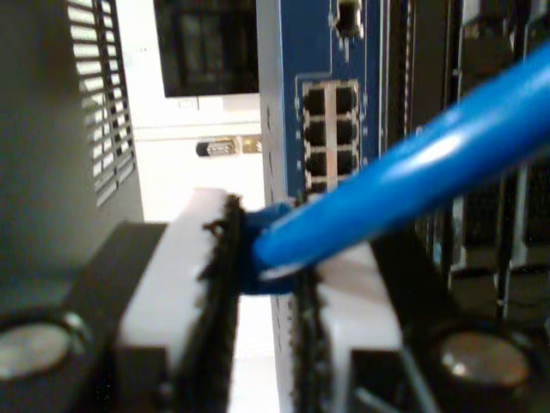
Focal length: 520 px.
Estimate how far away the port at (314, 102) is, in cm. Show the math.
Physical size ≈ 1.1 cm
Edges: (314, 89), (314, 114)
Size in pixels = 114 - 89 = 25 px
Depth = focal length · physical size / size in pixels = 520 · 1.1 / 25 = 22.9 cm
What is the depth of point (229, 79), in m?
2.545
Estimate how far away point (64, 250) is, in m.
0.384
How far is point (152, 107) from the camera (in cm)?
260.3
